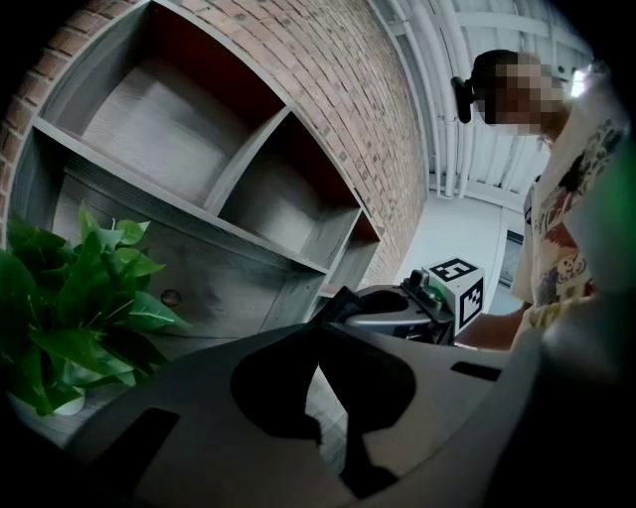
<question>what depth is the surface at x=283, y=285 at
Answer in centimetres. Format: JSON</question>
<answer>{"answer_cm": 48.0}</answer>
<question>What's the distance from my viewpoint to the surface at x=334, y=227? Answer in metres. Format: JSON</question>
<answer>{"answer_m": 0.440}</answer>
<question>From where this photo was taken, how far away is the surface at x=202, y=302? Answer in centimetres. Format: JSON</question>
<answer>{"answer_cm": 31.6}</answer>
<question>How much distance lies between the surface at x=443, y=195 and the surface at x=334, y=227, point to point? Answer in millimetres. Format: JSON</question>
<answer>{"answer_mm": 2004}</answer>
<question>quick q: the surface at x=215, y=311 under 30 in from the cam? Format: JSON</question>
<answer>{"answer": true}</answer>
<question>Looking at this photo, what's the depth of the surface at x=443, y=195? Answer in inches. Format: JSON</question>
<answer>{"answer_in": 59.4}</answer>
